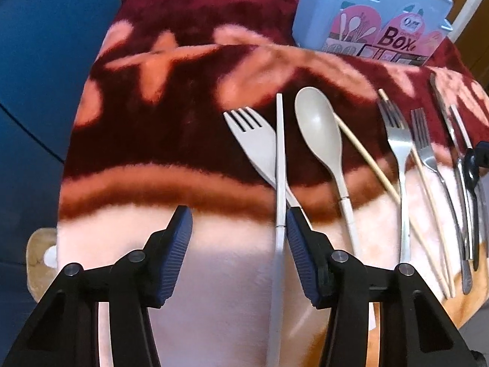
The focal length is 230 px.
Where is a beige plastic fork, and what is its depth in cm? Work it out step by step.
Pixel: (250, 138)
Opposite edges: (245, 153), (275, 134)
Size in pixels = sqrt((275 - 245)^2 + (153 - 134)^2) = 36 px
Physical size: about 2.3 cm
Depth = focal length * physical size / size in pixels = 230 * 2.3 / 36 = 14.7 cm
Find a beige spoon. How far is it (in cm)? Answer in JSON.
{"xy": [321, 128], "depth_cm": 14.7}
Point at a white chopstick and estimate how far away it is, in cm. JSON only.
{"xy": [280, 165], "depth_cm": 13.5}
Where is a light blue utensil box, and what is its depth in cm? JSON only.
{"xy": [369, 7], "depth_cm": 14.7}
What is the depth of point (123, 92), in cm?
16.0
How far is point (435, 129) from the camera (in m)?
0.166
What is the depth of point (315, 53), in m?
0.192
